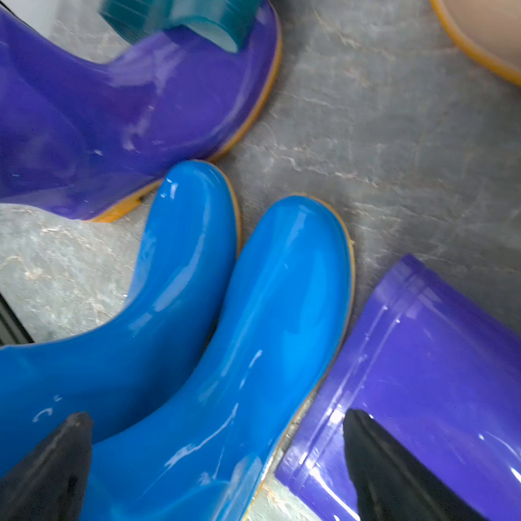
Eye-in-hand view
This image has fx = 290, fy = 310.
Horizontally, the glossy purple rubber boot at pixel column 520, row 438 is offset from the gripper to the right.
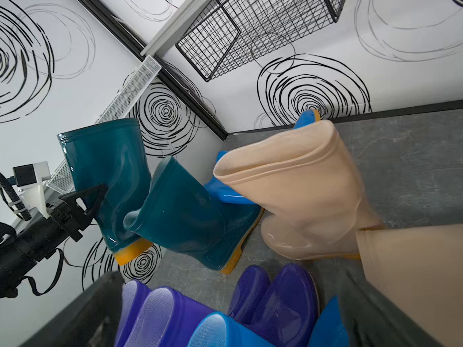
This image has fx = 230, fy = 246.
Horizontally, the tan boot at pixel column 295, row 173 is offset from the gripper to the right.
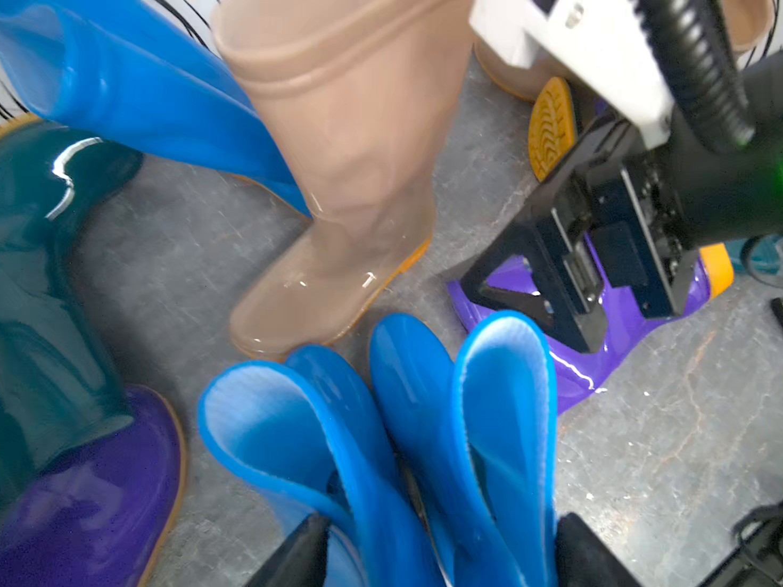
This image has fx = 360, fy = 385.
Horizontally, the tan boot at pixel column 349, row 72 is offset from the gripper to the left.
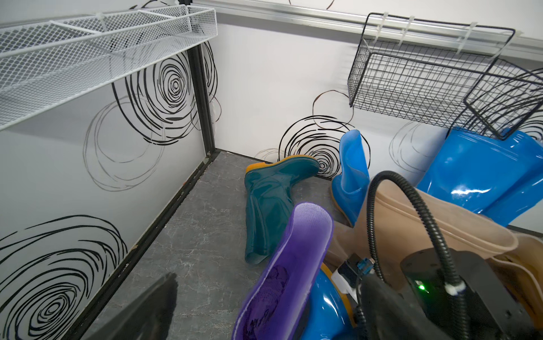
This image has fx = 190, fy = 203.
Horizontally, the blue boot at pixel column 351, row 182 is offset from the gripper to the right.
